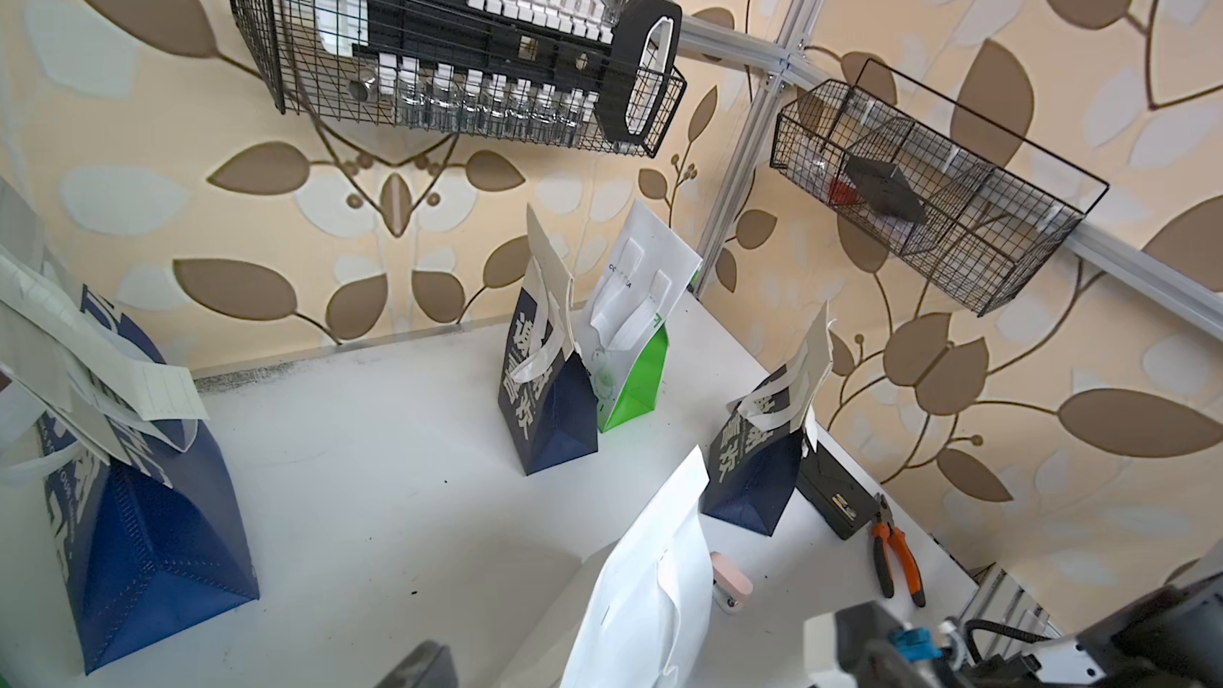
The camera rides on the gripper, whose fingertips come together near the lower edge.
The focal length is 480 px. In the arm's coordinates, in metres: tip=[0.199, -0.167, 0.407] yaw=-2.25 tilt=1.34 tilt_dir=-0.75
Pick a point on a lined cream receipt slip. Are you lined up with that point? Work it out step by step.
Lined cream receipt slip: pixel (156, 387)
Where the gripper would land if it went straight down: below the image
Gap right in the image ≈ -0.306 m
Gap up in the image ≈ 0.227 m
Image right, in the arm's axes = (cos(yaw), sin(yaw)) = (cos(-2.25), sin(-2.25)) = (-0.628, -0.778)
Image up, in the arm's axes = (-sin(yaw), cos(yaw)) = (0.778, -0.628)
Move = gap right × image right + gap up × image up = -0.306 × (-0.628, -0.778) + 0.227 × (0.778, -0.628) = (0.369, 0.096) m
Target = tip + move = (0.199, -0.167) + (0.369, 0.096) = (0.568, -0.071) m
Distance to move = √(0.369² + 0.096²) = 0.381 m
Lined up (within 0.02 m)? 0.381 ≥ 0.02, so no
